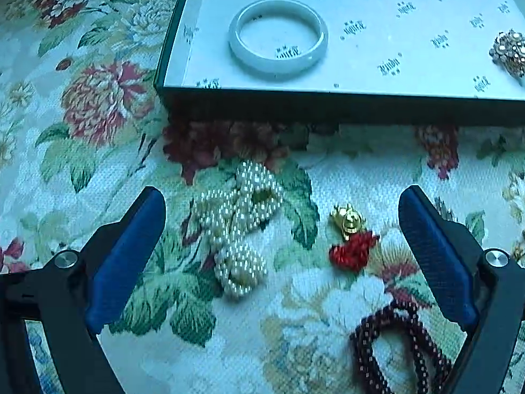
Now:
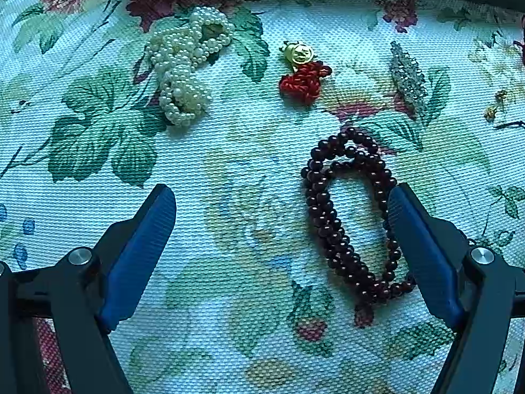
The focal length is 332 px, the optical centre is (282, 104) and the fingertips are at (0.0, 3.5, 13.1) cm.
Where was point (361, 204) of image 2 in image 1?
[397, 352]
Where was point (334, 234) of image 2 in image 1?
[375, 380]
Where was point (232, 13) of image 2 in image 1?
[278, 168]
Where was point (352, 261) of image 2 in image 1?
out of view
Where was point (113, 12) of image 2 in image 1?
[149, 153]
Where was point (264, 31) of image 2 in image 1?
[313, 191]
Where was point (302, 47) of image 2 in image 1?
[352, 213]
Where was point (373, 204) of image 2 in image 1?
[408, 352]
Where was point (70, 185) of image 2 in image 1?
[129, 339]
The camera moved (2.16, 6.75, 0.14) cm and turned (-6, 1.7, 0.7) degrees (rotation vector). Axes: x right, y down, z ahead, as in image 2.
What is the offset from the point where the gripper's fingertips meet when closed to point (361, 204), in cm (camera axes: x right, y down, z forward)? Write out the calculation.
In image 1: (397, 352)
Lens distortion: too large to triangulate
Depth by eye: about 13.8 cm
Right of the camera: about 3.4 cm
Down from the camera: about 4.4 cm
Offset = (right, down, depth) - fingertips = (3.4, 4.4, 13.8) - (0.0, 3.5, 13.1) = (3.4, 0.9, 0.7) cm
Between the fingers? maybe
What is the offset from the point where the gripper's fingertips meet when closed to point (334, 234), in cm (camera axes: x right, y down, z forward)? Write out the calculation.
In image 1: (375, 380)
Lens distortion: too large to triangulate
Depth by eye: about 12.0 cm
Right of the camera: about 2.0 cm
Down from the camera: about 5.0 cm
Offset = (right, down, depth) - fingertips = (2.0, 5.0, 12.0) - (0.0, 3.5, 13.1) = (2.0, 1.5, -1.1) cm
Between the fingers? maybe
